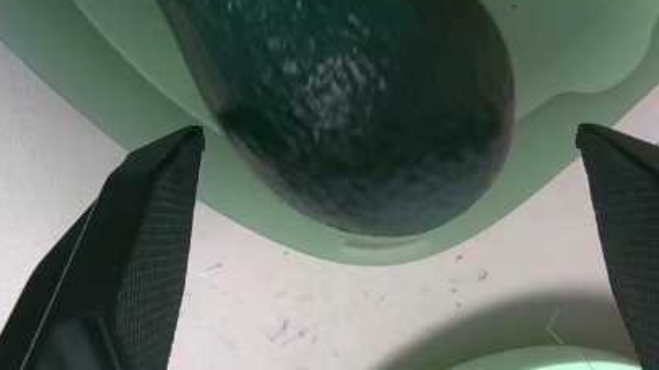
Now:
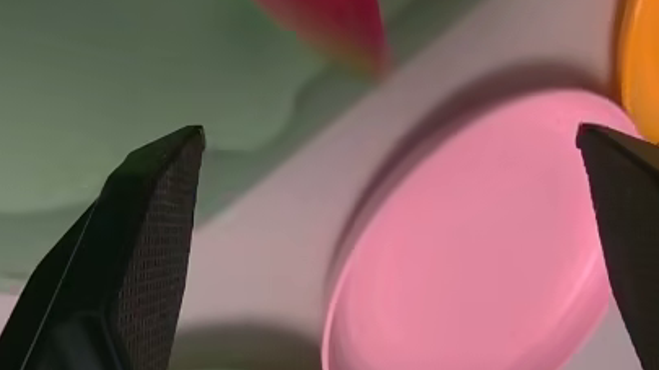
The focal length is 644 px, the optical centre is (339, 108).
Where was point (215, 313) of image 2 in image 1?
[553, 281]
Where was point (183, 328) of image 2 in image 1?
[519, 299]
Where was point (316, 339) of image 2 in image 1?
hidden
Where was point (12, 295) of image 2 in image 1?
[355, 265]
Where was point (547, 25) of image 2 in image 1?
out of view
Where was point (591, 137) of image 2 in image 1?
on the gripper
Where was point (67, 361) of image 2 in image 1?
on the gripper
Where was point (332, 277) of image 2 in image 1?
out of view
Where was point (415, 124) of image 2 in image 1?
out of view
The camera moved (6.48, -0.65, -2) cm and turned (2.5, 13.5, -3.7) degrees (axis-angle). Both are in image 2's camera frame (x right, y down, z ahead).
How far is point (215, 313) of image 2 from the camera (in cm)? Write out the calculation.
Same point in image 1: (553, 281)
Lens distortion: small
With the camera's turn undone = (553, 281) rotated by (-2.5, -13.5, 3.7) degrees = (384, 311)
Disparity in x = 384 − 215 = 169 px
Pixels from centre = 384 − 339 = 45 px
Depth = (focal length × move right − pixels from centre × move ahead) / disparity = (644 × 6.48 − 45 × (-2)) / 169 = (4173.12 − (-90)) / 169 = 4263.12 / 169 = 25.2 cm
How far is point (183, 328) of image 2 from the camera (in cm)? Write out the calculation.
Same point in image 1: (519, 299)
Lens distortion: small
With the camera's turn undone = (519, 299) rotated by (-2.5, -13.5, 3.7) degrees = (351, 329)
Disparity in x = 351 − 183 = 168 px
Pixels from centre = 351 − 339 = 12 px
Depth = (focal length × move right − pixels from centre × move ahead) / disparity = (644 × 6.48 − 12 × (-2)) / 168 = (4173.12 − (-24)) / 168 = 4197.12 / 168 = 25.0 cm
